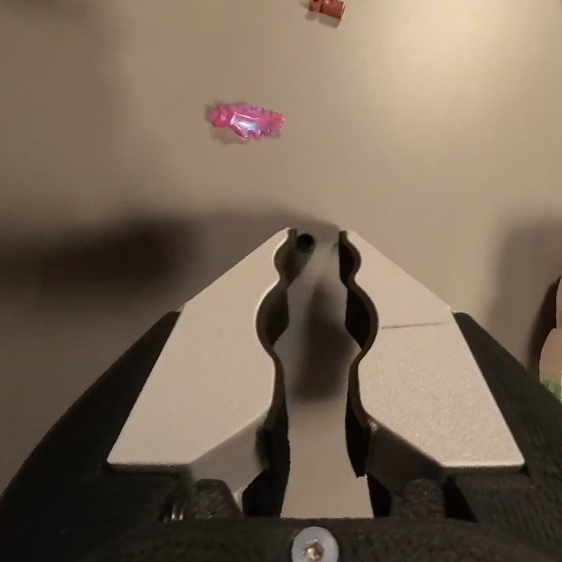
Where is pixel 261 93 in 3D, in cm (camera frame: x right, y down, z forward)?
(-0.7, -7.5, 16.2)

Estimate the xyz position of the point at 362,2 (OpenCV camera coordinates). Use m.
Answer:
(0.034, -0.114, 0.161)

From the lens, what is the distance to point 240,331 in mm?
92

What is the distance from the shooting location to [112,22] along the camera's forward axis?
169 millimetres

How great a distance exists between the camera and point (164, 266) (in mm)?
159

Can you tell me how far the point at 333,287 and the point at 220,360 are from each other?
0.253 feet

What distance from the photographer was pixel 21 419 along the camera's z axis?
0.519 feet

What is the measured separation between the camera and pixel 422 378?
3.02 inches

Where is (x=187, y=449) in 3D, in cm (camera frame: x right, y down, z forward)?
(-1.5, 2.7, 6.9)

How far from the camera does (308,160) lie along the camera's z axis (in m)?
0.158

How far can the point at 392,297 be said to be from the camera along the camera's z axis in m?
0.099

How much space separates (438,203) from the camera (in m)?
0.152

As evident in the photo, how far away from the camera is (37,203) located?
165 millimetres
